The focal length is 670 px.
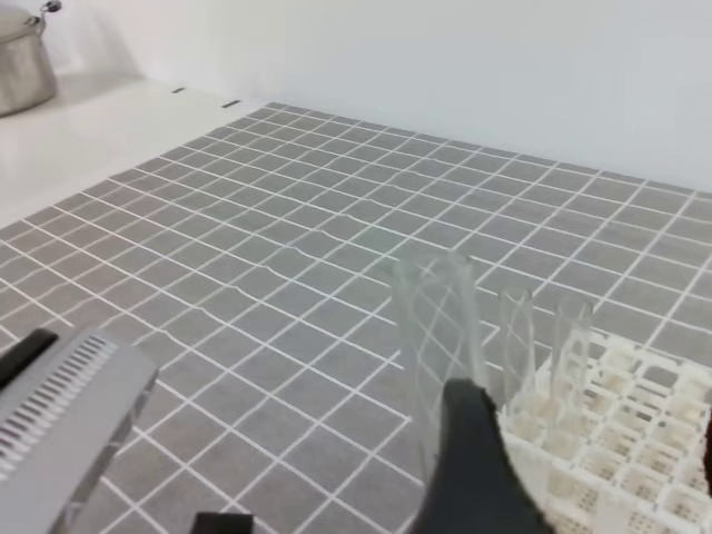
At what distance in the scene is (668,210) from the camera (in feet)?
2.093

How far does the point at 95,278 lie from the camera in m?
0.637

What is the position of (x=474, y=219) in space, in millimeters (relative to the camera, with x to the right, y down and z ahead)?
(127, -64, 659)

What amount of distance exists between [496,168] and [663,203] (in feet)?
0.571

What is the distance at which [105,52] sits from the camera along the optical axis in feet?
4.147

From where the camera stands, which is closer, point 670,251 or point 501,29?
point 670,251

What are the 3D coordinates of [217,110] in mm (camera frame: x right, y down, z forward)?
(-190, -264, 1022)

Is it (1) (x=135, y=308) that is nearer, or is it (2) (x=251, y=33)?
(1) (x=135, y=308)

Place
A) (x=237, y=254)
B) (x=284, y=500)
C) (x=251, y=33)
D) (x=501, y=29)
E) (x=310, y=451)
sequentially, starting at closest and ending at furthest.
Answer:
(x=284, y=500), (x=310, y=451), (x=237, y=254), (x=501, y=29), (x=251, y=33)

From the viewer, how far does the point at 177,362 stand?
1.708ft

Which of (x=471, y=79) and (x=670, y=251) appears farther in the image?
(x=471, y=79)

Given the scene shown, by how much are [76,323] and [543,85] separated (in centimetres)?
51.9

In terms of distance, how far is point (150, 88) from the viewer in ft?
3.756

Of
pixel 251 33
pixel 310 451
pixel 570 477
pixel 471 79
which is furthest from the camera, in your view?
pixel 251 33

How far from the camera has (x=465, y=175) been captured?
741mm

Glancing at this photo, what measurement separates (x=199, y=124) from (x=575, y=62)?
1.732ft

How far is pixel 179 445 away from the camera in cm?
44.8

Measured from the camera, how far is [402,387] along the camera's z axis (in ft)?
1.552

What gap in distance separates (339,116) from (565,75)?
13.07 inches

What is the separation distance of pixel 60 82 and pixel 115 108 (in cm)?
22.7

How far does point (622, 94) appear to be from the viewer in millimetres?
668

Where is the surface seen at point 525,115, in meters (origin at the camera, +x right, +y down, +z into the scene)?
(0.200, -0.188, 0.748)

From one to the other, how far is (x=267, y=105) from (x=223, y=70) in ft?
0.386
